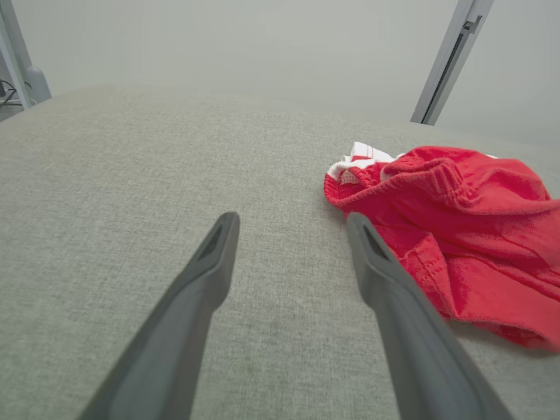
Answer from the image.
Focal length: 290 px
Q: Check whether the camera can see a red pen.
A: No.
Q: How far does the point at (139, 299) lie from the point of view of this shot in cm? Answer in a sentence.
A: The z-distance from the camera to the point at (139, 299) is 15.7 cm.
Q: Estimate how far from the lens the garment at (472, 239) is. Measure in cm. Answer in a sentence. Don't guess: give null if it isn't shown.
A: The camera sees the garment at (472, 239) at a depth of 15.3 cm.
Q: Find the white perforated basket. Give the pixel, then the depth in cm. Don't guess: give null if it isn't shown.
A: null
